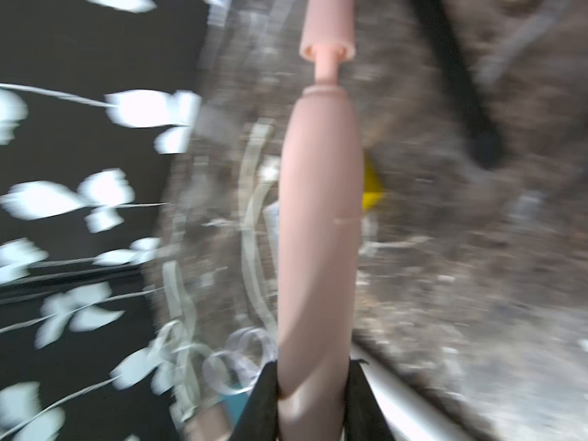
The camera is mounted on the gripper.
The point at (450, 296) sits 6.0 inches from the camera.
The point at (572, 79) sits 4.3 inches from the camera.
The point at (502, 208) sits 5.2 inches from the camera.
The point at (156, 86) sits 17.2 inches from the camera.
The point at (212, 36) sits 14.9 inches from the camera.
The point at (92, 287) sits 29.1 inches from the camera.
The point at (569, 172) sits 4.4 inches from the camera.
